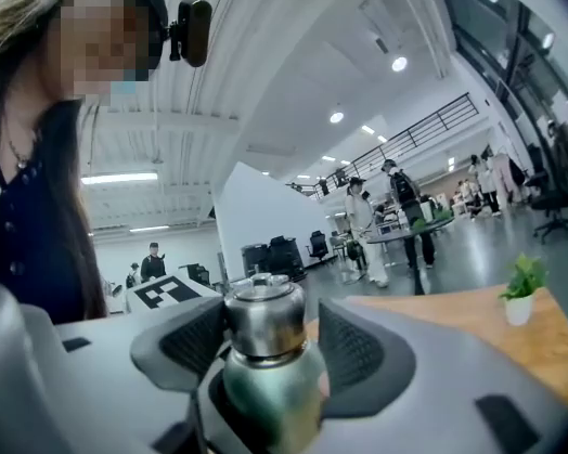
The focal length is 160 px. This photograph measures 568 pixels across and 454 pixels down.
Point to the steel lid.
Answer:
(263, 316)

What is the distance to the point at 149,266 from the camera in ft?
7.39

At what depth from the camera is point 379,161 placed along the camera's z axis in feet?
14.96

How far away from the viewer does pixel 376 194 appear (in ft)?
14.43

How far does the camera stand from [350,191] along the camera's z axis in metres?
2.22

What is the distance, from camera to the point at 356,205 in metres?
2.21
